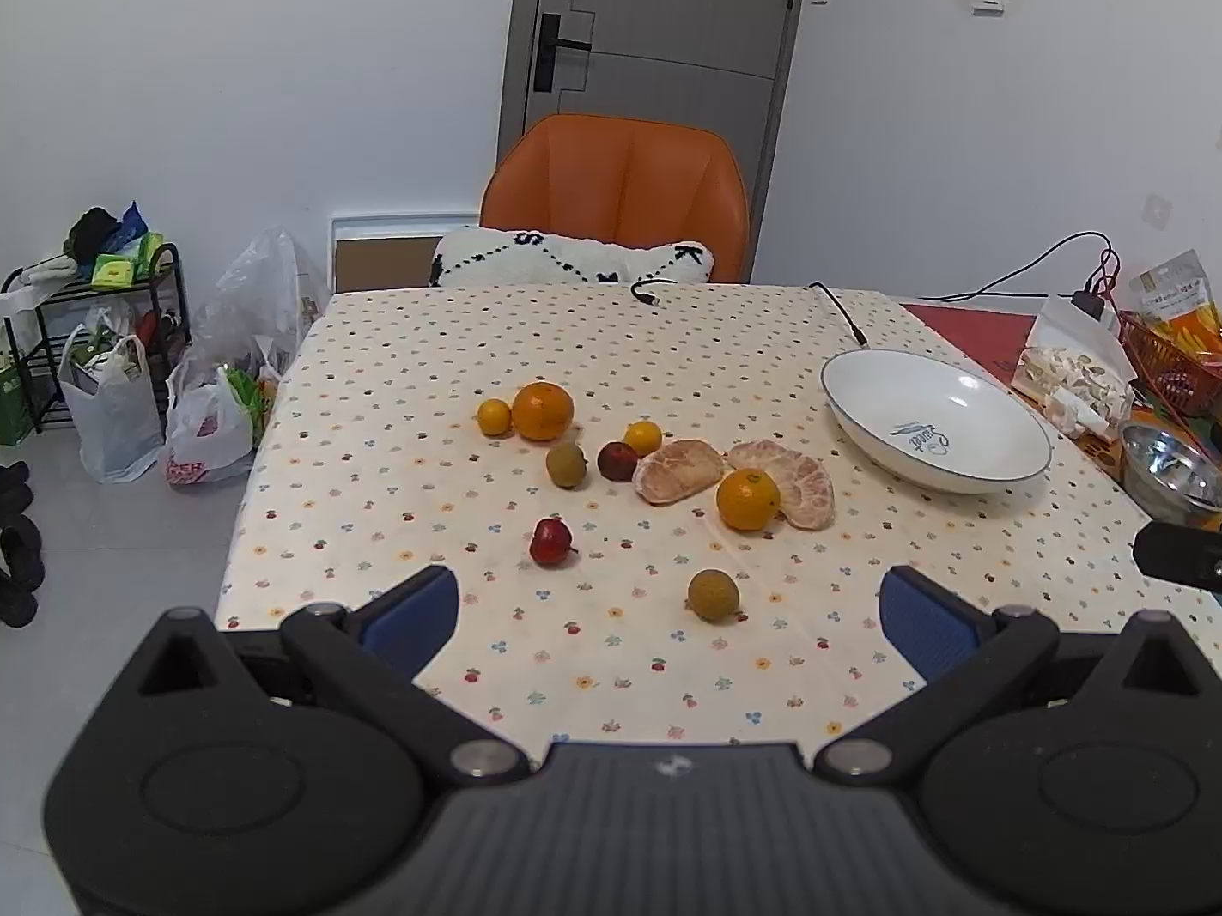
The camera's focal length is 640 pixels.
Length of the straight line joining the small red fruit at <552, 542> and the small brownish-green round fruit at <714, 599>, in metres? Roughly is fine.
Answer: 0.09
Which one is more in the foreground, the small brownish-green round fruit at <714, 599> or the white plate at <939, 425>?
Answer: small brownish-green round fruit
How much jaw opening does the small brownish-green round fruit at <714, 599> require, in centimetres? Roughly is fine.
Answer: 3
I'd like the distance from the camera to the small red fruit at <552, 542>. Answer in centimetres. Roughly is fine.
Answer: 34
